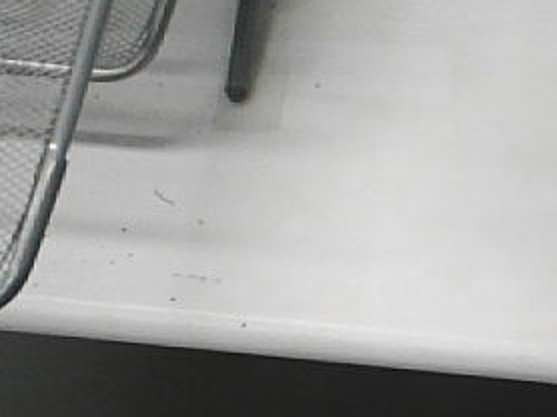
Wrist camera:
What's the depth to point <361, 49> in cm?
46.9 cm

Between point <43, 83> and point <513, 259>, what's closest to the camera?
point <513, 259>

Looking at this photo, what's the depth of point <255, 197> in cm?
43.3 cm

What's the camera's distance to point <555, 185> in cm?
42.0 cm

